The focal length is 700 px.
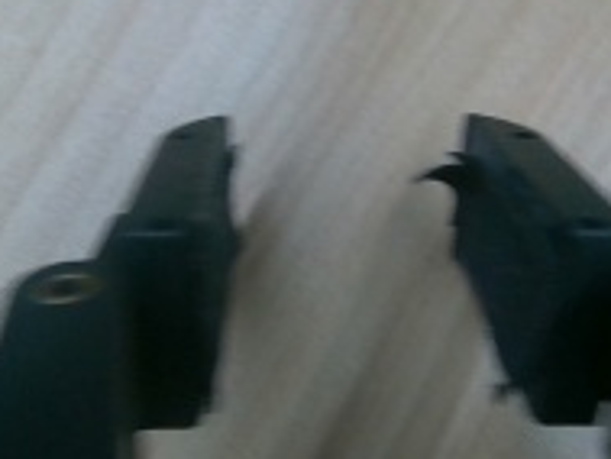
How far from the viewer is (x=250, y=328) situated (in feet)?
0.35

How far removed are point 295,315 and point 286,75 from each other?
41mm

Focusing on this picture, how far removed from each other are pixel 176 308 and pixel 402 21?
0.07m

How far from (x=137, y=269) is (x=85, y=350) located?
12 mm

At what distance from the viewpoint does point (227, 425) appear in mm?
105

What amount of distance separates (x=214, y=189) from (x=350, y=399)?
41 mm

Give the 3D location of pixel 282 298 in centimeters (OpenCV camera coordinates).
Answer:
(-0.4, 1.1, 10.9)

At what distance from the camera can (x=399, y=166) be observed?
11.4 centimetres

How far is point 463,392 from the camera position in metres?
0.10

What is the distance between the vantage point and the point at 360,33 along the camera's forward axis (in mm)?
120

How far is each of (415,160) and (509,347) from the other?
40 millimetres

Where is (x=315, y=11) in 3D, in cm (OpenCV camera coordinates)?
(0.2, -3.8, 12.2)

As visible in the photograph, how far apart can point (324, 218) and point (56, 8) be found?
2.45 inches

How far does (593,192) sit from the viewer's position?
3.06 inches

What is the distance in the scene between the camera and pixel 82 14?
0.404ft

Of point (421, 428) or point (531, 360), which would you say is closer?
point (531, 360)

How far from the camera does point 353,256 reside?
0.362 ft

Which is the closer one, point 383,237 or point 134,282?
point 134,282

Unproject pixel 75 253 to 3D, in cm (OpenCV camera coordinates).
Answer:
(-3.7, 0.4, 11.2)

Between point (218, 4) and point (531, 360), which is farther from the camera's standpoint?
point (218, 4)

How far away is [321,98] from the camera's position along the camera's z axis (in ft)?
0.39
